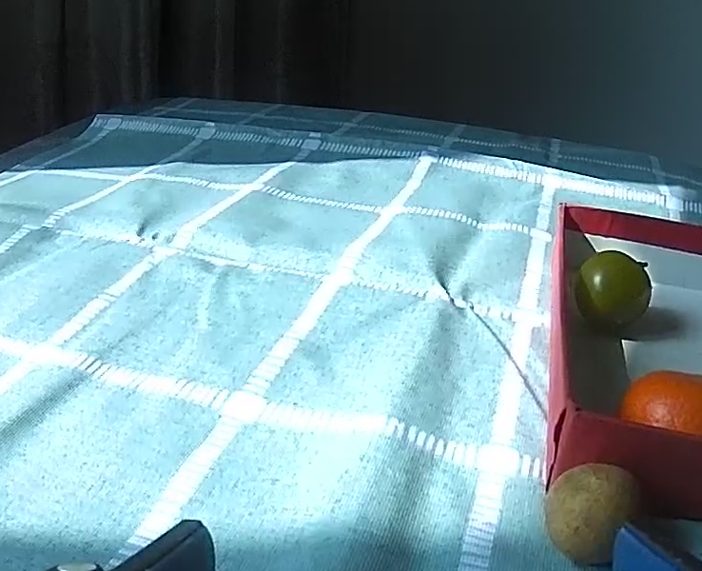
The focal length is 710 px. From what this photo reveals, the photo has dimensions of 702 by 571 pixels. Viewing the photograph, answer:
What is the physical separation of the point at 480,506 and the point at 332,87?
4.090 feet

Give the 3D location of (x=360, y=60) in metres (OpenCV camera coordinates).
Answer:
(0.012, -0.437, 1.332)

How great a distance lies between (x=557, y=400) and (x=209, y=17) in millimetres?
926

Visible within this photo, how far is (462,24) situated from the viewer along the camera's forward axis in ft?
3.974

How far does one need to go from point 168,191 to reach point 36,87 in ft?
1.719

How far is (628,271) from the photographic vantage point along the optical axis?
11.42 inches

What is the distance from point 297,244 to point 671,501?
230mm

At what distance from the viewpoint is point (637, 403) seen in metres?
0.201

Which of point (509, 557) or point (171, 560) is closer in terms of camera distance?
point (171, 560)

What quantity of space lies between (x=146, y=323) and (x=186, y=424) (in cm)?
7.4

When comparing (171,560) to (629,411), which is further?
(629,411)

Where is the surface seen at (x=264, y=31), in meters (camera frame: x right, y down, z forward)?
(-0.155, -0.442, 1.177)

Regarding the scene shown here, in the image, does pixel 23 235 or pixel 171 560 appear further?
pixel 23 235

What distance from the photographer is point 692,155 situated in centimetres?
108.9

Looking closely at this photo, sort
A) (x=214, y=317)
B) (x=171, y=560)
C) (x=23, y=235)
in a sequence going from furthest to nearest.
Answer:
1. (x=23, y=235)
2. (x=214, y=317)
3. (x=171, y=560)

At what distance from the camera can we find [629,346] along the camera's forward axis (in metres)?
0.287

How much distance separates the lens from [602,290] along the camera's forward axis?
0.288 metres

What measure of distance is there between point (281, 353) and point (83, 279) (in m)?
0.116

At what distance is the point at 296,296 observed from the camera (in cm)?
31.4

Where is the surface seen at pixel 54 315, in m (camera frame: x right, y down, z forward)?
(-0.130, 0.011, 0.291)

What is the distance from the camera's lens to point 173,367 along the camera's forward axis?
0.260m

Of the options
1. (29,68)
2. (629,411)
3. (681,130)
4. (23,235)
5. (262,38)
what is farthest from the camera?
(262,38)

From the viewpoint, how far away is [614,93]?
112.2 centimetres
